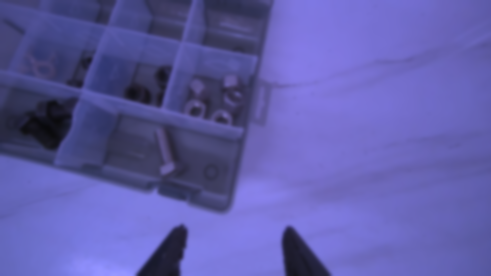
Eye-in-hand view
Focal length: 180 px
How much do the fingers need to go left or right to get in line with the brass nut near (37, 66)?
Probably 0.194 meters to the left.
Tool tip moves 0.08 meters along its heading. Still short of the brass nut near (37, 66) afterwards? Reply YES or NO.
YES.
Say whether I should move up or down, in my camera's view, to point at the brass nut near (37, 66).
Needs to go up.
